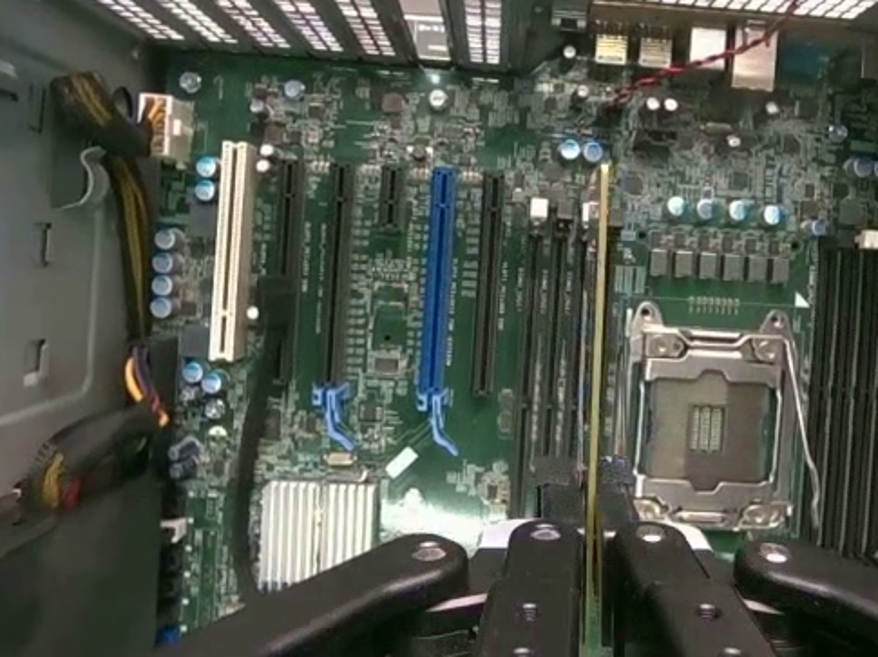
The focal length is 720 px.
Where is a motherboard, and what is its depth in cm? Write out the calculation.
Location: (382, 256)
Edge pixels: (179, 340), (834, 324)
Apparent size = sqrt((834 - 179)^2 + (340 - 324)^2) = 655 px
Real size: about 27.2 cm
Depth = focal length * real size / apparent size = 720 * 27.2 / 655 = 29.9 cm
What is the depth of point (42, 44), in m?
0.223
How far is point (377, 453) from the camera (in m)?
0.295
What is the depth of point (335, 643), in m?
0.084
